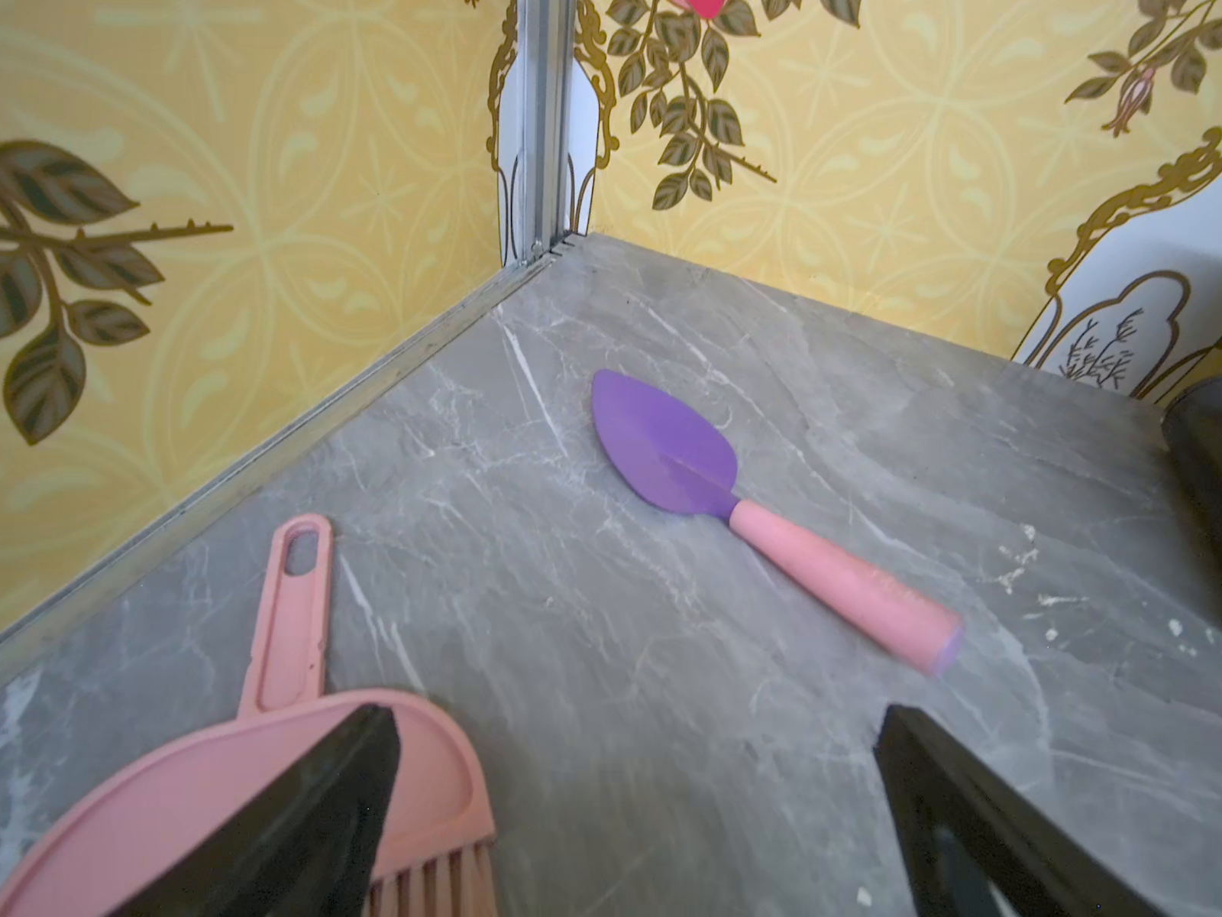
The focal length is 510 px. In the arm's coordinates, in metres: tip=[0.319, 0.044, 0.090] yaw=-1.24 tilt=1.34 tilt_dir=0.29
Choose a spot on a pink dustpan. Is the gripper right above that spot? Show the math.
Pink dustpan: at (175, 794)
Going straight down, the gripper lands at: (586, 872)
Error right in the picture ≈ -0.122 m
Error up in the picture ≈ 0.012 m
Picture right, in the arm's axes = (cos(yaw), sin(yaw)) = (cos(-1.24), sin(-1.24)) = (0.325, -0.946)
Picture up, in the arm's axes = (-sin(yaw), cos(yaw)) = (0.946, 0.325)
Move = error right * picture right + error up * picture up = -0.122 * (0.325, -0.946) + 0.012 * (0.946, 0.325) = (-0.028, 0.119) m
New position = tip + move = (0.319, 0.044) + (-0.028, 0.119) = (0.291, 0.163) m
Length of the move = sqrt((-0.028)^2 + 0.119^2) = 0.122 m
Lined up (within 0.02 m)? 0.122 >= 0.02, so no
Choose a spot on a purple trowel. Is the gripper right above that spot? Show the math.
Purple trowel: at (668, 450)
Going straight down, the gripper lands at: (586, 872)
Error right in the picture ≈ 0.036 m
Error up in the picture ≈ 0.180 m
Picture right, in the arm's axes = (cos(yaw), sin(yaw)) = (cos(-1.24), sin(-1.24)) = (0.325, -0.946)
Picture up, in the arm's axes = (-sin(yaw), cos(yaw)) = (0.946, 0.325)
Move = error right * picture right + error up * picture up = 0.036 * (0.325, -0.946) + 0.180 * (0.946, 0.325) = (0.182, 0.024) m
New position = tip + move = (0.319, 0.044) + (0.182, 0.024) = (0.501, 0.068) m
Length of the move = sqrt(0.182^2 + 0.024^2) = 0.184 m
Lined up (within 0.02 m)? 0.184 >= 0.02, so no
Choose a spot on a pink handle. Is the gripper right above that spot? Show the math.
Pink handle: at (872, 600)
Going straight down, the gripper lands at: (586, 872)
Error right in the picture ≈ 0.108 m
Error up in the picture ≈ 0.078 m
Picture right, in the arm's axes = (cos(yaw), sin(yaw)) = (cos(-1.24), sin(-1.24)) = (0.325, -0.946)
Picture up, in the arm's axes = (-sin(yaw), cos(yaw)) = (0.946, 0.325)
Move = error right * picture right + error up * picture up = 0.108 * (0.325, -0.946) + 0.078 * (0.946, 0.325) = (0.109, -0.077) m
New position = tip + move = (0.319, 0.044) + (0.109, -0.077) = (0.428, -0.033) m
Length of the move = sqrt(0.109^2 + (-0.077)^2) = 0.133 m
Lined up (within 0.02 m)? 0.133 >= 0.02, so no
